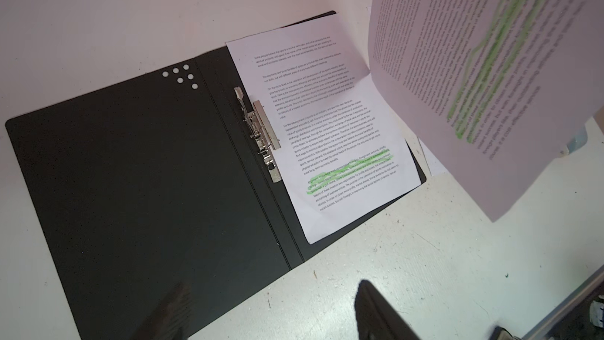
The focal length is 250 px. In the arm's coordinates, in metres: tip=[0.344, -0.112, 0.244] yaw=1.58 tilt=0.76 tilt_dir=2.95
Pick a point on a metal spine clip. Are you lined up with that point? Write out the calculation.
Metal spine clip: at (264, 135)
Where the gripper would land if it went straight down: (232, 253)
Gap right in the image ≈ 0.039 m
Gap up in the image ≈ 0.148 m
Image right, in the arm's axes = (cos(yaw), sin(yaw)) = (cos(1.58), sin(1.58)) = (-0.009, 1.000)
Image up, in the arm's axes = (-sin(yaw), cos(yaw)) = (-1.000, -0.009)
Move = gap right × image right + gap up × image up = 0.039 × (-0.009, 1.000) + 0.148 × (-1.000, -0.009) = (-0.148, 0.038) m
Goal = tip + move = (0.344, -0.112) + (-0.148, 0.038) = (0.196, -0.074) m
Length of the move = √((-0.148)² + 0.038²) = 0.153 m
Lined up (within 0.02 m)? 0.153 ≥ 0.02, so no
